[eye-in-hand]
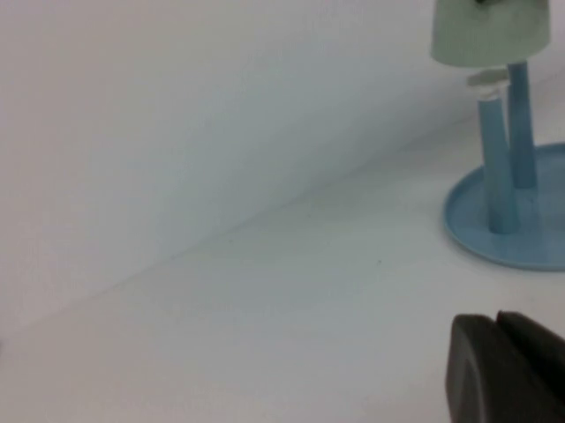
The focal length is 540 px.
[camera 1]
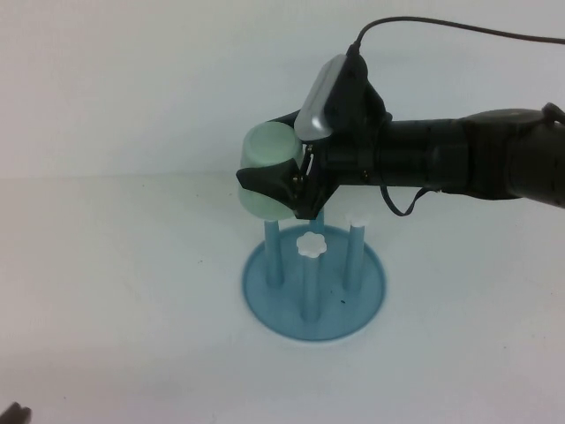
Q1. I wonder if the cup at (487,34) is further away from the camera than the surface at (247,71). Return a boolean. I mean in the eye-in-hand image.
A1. false

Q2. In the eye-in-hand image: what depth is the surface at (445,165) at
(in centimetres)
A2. 54.4 centimeters

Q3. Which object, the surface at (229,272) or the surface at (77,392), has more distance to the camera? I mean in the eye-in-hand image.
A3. the surface at (229,272)

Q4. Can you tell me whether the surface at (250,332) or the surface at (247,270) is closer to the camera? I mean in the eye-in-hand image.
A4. the surface at (250,332)

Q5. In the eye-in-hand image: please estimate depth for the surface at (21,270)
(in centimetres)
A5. 49.5 centimeters

